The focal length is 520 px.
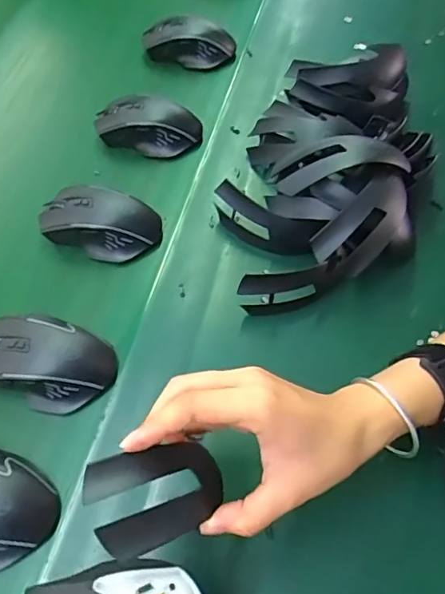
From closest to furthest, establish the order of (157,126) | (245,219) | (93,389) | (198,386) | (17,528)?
(198,386) → (17,528) → (93,389) → (245,219) → (157,126)

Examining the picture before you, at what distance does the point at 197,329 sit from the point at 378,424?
0.634 ft

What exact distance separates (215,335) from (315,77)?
29.5 centimetres

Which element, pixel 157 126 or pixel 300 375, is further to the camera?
pixel 157 126

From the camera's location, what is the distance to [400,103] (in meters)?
0.56

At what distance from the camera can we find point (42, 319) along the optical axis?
43.9 centimetres

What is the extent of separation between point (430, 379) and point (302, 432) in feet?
0.36

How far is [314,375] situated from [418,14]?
72.1 cm

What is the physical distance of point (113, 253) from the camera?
0.50 metres

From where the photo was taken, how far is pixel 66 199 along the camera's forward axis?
0.50 m

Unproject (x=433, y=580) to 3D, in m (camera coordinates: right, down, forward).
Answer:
(0.142, 0.191, 0.361)

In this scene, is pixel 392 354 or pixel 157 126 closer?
pixel 392 354

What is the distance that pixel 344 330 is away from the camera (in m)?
0.46

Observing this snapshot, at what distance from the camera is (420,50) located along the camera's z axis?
67.5 centimetres

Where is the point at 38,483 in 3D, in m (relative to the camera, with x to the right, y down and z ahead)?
(-0.135, 0.136, 0.390)

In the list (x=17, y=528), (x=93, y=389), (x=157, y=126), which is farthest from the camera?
(x=157, y=126)

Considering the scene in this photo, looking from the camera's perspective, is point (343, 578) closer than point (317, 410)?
No

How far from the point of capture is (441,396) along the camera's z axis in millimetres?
348

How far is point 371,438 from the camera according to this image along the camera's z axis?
32.2 cm

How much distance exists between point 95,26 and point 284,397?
3.489 ft

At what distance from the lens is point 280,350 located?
45.9cm

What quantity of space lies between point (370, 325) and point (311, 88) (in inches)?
10.34

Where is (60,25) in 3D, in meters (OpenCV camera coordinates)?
(-0.349, -0.583, 1.090)
